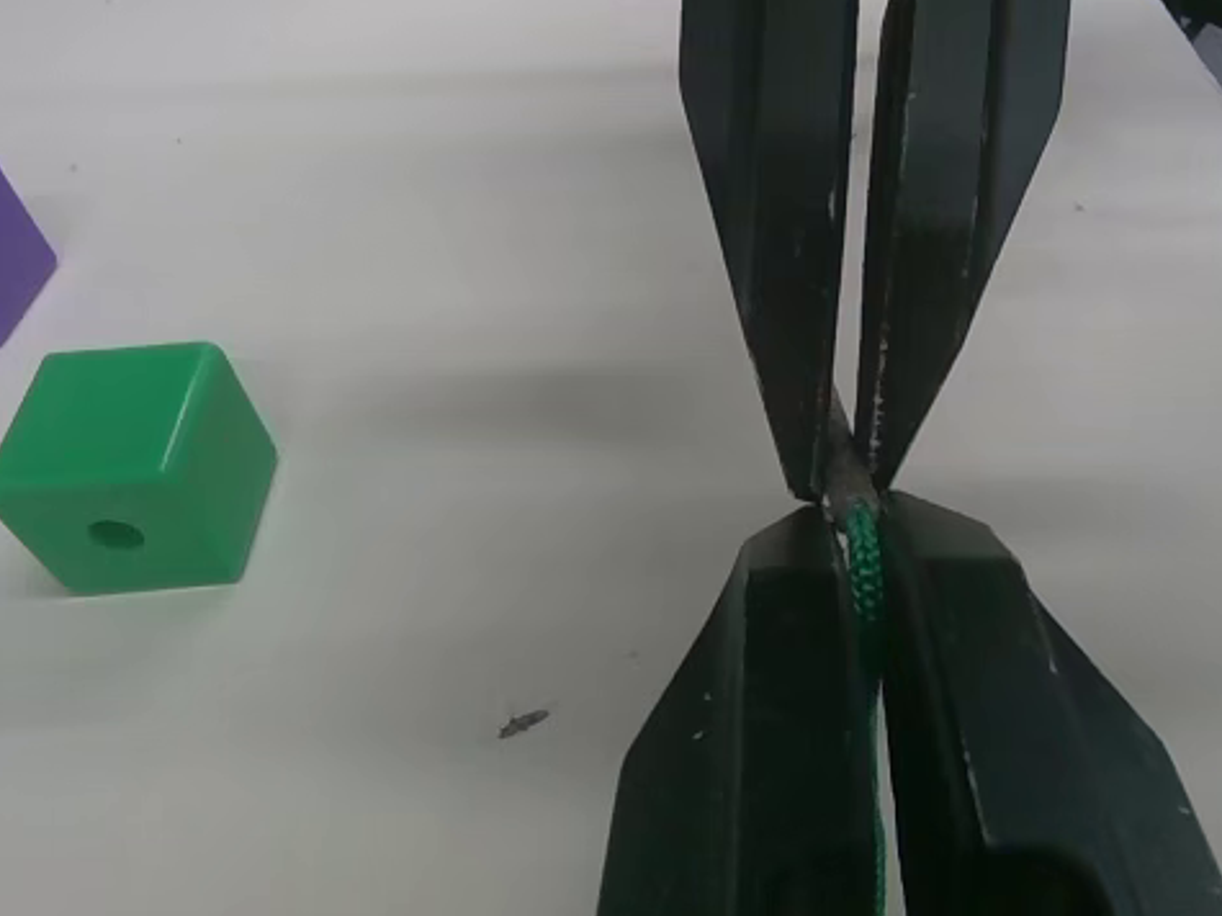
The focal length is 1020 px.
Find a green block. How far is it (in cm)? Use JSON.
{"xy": [132, 467], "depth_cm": 14.7}
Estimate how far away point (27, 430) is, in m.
0.15
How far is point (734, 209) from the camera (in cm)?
9.4
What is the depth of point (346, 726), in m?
0.15
